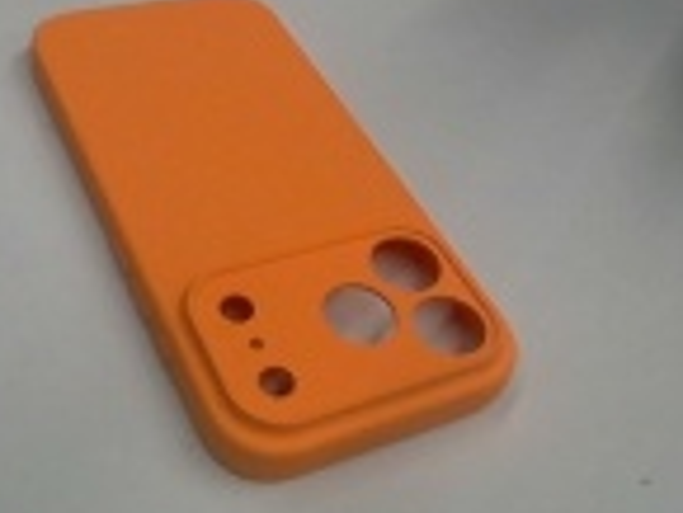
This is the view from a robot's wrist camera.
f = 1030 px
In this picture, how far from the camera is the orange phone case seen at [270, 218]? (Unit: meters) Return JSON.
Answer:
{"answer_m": 0.247}
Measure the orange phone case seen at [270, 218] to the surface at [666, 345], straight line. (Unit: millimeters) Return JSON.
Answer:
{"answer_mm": 104}
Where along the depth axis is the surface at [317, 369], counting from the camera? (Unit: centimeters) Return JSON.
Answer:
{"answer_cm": 21.7}
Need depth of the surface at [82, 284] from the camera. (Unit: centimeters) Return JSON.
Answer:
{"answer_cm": 23.8}
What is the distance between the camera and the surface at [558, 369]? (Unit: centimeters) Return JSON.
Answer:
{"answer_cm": 25.1}
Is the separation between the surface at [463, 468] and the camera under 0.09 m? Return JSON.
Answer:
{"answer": false}
